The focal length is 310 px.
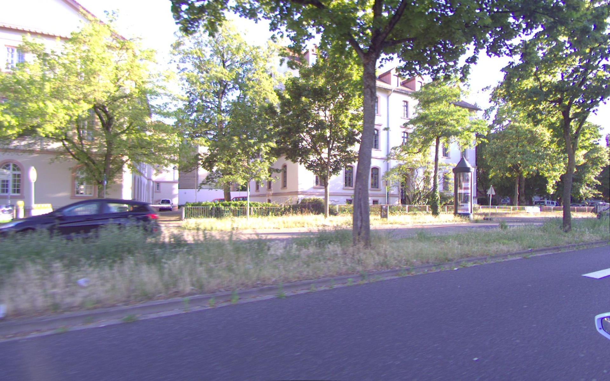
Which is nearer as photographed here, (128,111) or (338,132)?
(128,111)

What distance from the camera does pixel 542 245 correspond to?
892 cm

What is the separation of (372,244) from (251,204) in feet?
59.6

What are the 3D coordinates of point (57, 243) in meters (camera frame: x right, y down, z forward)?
(-4.31, 0.84, 5.40)

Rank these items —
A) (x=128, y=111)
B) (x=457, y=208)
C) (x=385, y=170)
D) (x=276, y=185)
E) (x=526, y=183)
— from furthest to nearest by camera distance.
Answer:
(x=526, y=183), (x=276, y=185), (x=385, y=170), (x=457, y=208), (x=128, y=111)

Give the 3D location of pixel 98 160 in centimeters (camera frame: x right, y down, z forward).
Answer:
(-1318, -196, 1970)

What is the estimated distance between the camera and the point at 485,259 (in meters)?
7.22

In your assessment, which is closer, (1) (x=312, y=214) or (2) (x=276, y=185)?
(1) (x=312, y=214)

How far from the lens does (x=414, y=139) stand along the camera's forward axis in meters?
25.4

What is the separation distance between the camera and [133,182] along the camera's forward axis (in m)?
31.2

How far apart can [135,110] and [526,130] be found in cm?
3912

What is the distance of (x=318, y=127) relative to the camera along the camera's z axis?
58.7 ft

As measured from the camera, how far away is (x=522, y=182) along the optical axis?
4603 centimetres

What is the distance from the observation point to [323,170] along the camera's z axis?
21.1 meters

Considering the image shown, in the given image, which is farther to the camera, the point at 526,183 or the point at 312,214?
the point at 526,183

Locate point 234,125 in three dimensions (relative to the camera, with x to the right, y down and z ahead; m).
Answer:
(-4.18, -3.76, 18.09)

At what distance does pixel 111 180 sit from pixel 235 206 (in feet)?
27.8

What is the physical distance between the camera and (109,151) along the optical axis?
20.3m

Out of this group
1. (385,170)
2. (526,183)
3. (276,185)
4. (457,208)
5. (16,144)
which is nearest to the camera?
(16,144)

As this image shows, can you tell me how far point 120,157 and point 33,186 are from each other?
593 centimetres

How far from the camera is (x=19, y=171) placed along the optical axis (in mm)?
20815

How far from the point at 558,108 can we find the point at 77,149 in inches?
952

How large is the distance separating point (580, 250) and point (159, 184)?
2053 inches
